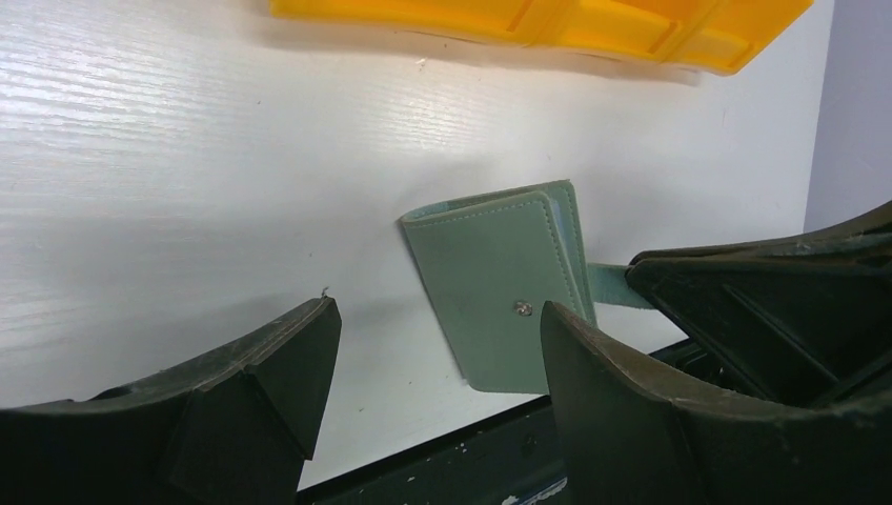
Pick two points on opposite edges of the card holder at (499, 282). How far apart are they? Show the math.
True span ≈ 8.6 cm
Edges: (441, 327), (581, 234)
Apparent span = sqrt((581 - 441)^2 + (327 - 234)^2) = 168 px
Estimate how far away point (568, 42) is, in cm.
22.7
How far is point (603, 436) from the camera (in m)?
0.086
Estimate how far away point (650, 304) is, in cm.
19.4
